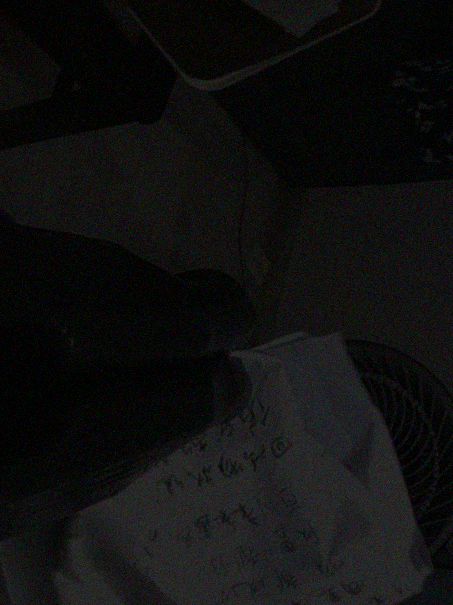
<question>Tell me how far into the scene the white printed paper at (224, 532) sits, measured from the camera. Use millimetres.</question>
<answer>approx. 120mm</answer>
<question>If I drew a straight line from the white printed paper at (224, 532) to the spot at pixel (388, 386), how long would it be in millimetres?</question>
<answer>approx. 449mm</answer>
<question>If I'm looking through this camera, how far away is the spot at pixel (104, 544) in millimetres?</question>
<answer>approx. 105mm</answer>
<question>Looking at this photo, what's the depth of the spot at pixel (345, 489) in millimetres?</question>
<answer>approx. 116mm</answer>
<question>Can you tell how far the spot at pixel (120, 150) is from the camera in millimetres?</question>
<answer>approx. 1046mm</answer>
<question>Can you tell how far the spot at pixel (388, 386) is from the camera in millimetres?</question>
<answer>approx. 531mm</answer>
